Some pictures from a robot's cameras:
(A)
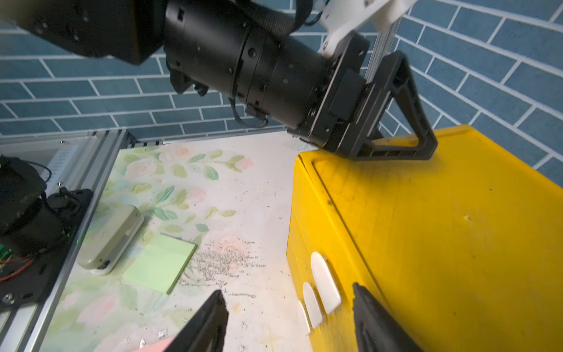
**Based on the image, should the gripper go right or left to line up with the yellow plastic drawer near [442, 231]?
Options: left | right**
right

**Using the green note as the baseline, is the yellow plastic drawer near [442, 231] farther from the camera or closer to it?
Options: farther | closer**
closer

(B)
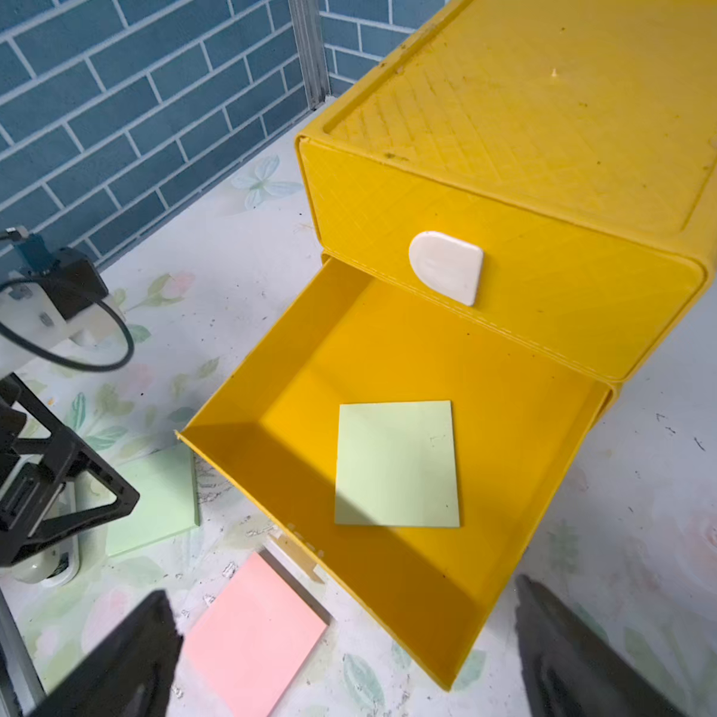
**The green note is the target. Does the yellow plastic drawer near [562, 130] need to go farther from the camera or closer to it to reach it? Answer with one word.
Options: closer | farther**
farther

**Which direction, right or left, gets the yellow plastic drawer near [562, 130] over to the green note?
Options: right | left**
left

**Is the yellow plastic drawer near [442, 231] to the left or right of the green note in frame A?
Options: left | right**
right

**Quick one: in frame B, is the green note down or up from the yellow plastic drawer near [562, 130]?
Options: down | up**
down

